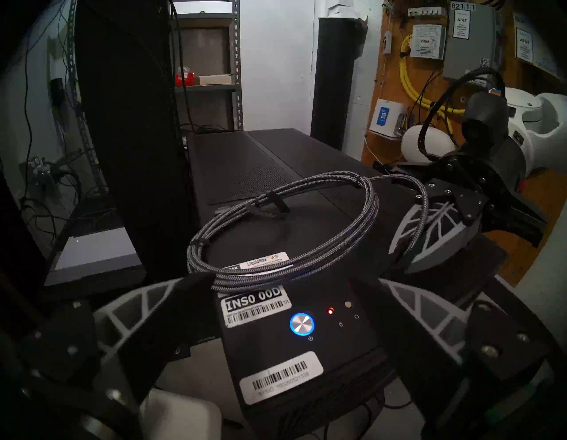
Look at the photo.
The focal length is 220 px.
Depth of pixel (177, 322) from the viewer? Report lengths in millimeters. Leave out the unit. 82
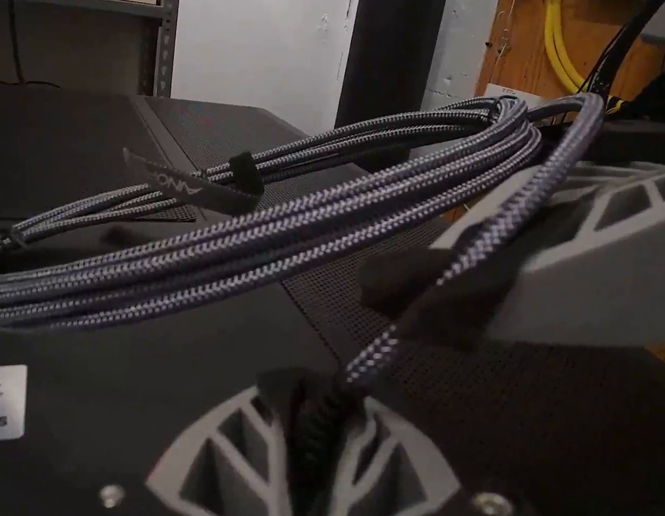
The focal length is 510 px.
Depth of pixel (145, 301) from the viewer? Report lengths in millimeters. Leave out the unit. 112
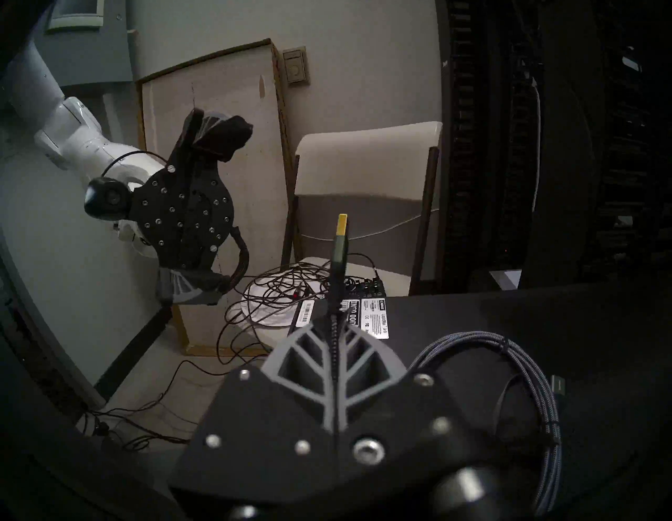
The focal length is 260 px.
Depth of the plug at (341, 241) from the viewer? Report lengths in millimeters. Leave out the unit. 119
